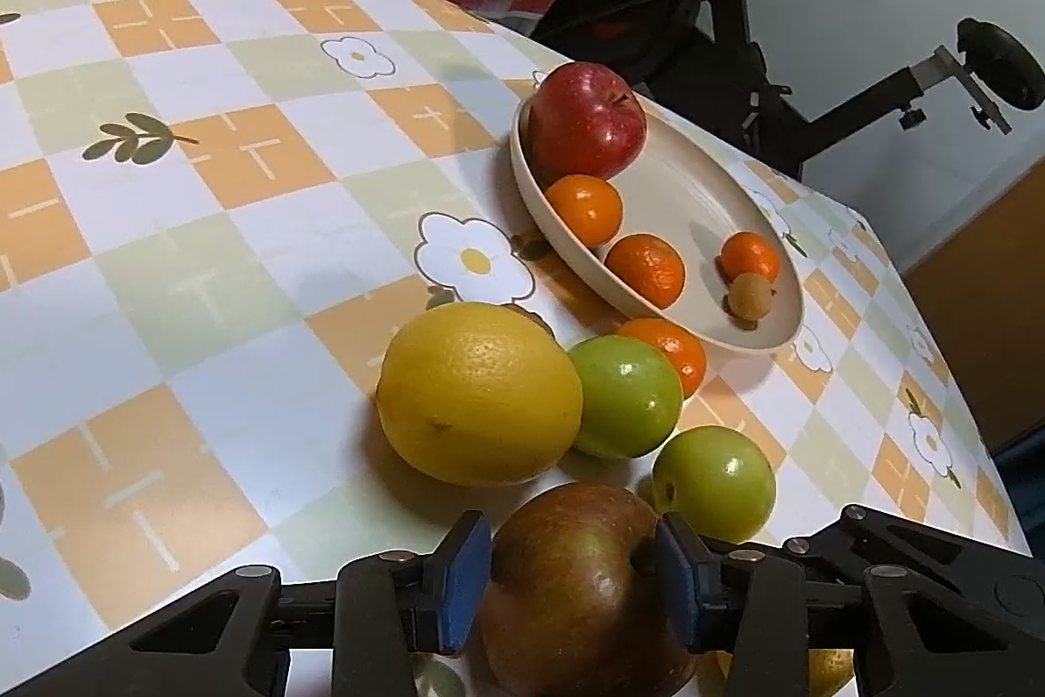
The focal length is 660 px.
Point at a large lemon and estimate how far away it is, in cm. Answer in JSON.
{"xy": [477, 400], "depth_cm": 17.3}
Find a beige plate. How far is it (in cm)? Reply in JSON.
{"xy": [681, 198], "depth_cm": 40.2}
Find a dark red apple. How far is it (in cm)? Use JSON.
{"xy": [584, 110], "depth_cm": 29.4}
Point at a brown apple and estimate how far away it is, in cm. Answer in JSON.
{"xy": [575, 629], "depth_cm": 12.9}
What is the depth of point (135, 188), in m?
0.194
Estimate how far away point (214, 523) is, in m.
0.157
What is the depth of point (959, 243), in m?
0.817
